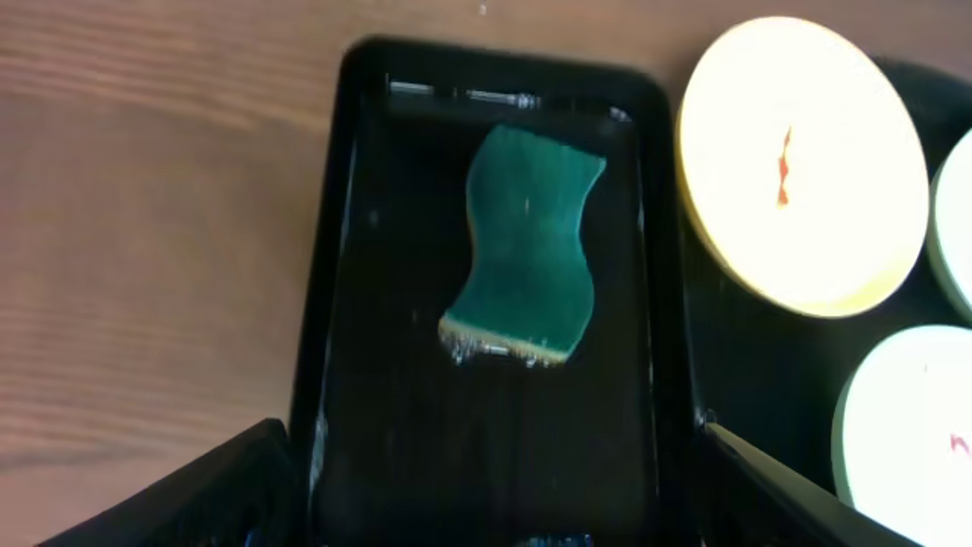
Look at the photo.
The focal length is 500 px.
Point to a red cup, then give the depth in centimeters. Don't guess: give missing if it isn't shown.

missing

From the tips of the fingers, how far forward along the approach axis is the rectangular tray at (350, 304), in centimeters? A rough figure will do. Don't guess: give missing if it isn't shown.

16

